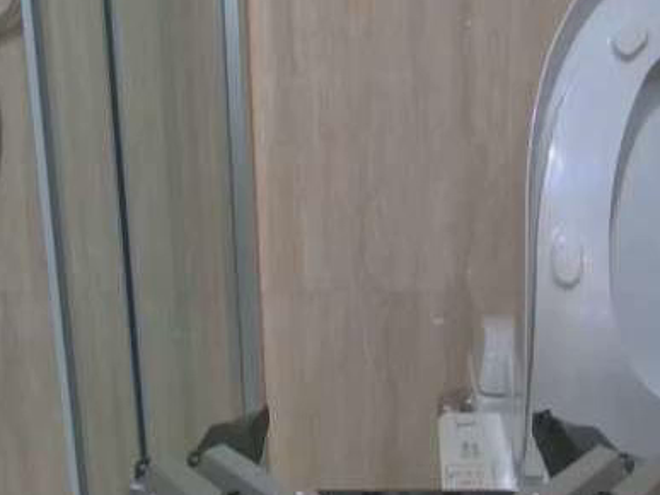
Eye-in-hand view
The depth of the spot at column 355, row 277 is 0.976 metres.
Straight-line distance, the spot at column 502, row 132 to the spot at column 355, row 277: 0.316 metres.
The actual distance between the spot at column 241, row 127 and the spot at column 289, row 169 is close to 0.099 metres.
